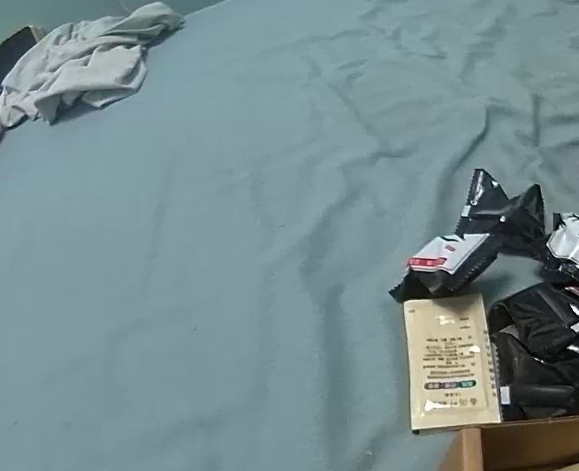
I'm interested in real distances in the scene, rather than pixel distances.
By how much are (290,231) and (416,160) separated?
12.0cm

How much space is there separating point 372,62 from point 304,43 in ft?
0.40

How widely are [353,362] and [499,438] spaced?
11.6 cm

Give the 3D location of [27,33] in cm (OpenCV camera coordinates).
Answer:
(-87.9, -76.6, 135.8)

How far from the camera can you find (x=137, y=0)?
1.49m

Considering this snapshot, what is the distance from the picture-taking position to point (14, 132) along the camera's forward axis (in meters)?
0.68

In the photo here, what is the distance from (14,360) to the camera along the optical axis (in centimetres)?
32.6

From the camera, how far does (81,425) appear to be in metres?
0.27

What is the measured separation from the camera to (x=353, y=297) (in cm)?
29.0

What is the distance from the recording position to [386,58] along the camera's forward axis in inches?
19.91

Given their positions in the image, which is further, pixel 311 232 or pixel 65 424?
pixel 311 232

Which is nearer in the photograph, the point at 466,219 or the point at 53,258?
the point at 466,219

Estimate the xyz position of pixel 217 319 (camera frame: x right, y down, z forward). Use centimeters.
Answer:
(-4.7, 5.4, 30.2)

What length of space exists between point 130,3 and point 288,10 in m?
1.10

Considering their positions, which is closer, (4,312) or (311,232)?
(311,232)

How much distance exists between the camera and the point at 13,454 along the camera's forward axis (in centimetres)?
26.5

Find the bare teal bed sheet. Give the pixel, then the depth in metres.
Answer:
(218, 220), 0.370 metres

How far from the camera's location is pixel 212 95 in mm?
534
